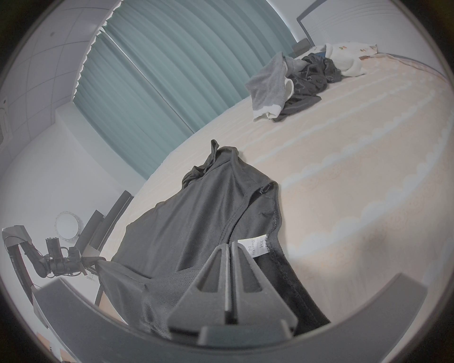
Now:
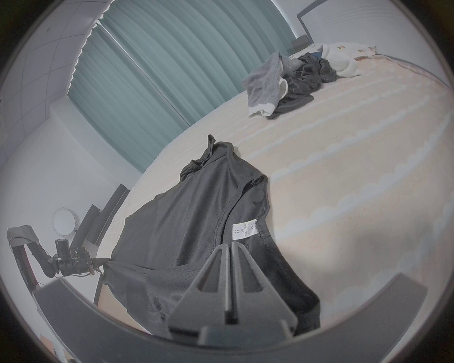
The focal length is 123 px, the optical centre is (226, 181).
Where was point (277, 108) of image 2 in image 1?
[284, 109]
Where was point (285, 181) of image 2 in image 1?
[298, 188]
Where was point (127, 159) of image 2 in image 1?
[132, 166]
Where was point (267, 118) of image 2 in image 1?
[273, 120]
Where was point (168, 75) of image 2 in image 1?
[172, 83]
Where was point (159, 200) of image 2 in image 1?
[160, 209]
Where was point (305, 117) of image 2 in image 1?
[315, 118]
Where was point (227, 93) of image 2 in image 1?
[231, 100]
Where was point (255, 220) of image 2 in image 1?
[265, 236]
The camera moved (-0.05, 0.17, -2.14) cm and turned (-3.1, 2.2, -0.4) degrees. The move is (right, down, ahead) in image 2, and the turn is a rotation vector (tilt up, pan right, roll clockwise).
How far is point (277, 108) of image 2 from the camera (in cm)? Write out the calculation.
Match in image 1: (284, 109)
Lens distortion: too large to triangulate
Depth ≈ 25.9 cm
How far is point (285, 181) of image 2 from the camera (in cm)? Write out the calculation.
Match in image 1: (298, 188)
Lens distortion: too large to triangulate
Depth ≈ 14.9 cm
